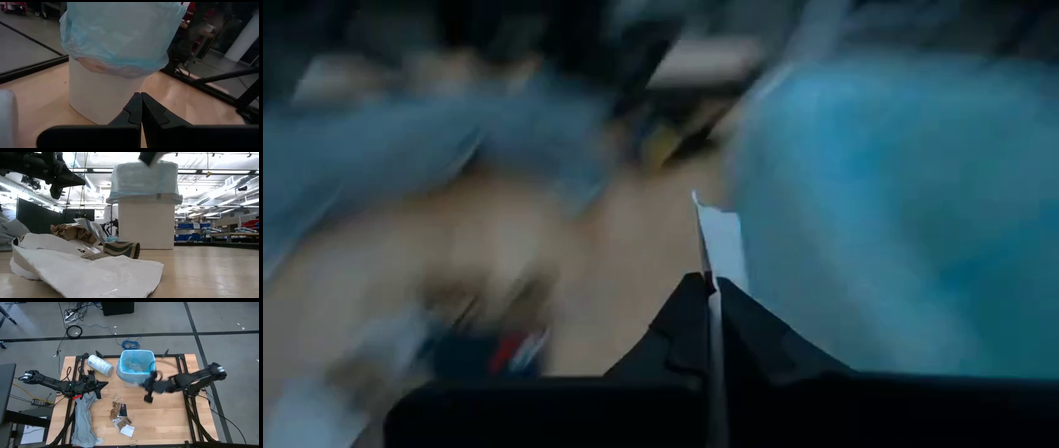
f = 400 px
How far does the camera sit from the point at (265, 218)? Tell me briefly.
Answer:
It's roughly 40.2 cm from the lens.
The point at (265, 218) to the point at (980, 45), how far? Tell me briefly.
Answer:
363.5 cm
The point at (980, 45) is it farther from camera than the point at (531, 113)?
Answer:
Yes.
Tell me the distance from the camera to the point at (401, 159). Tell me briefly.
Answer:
Somewhere near 45.4 cm.
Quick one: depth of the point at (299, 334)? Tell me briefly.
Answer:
36.9 cm from the camera.
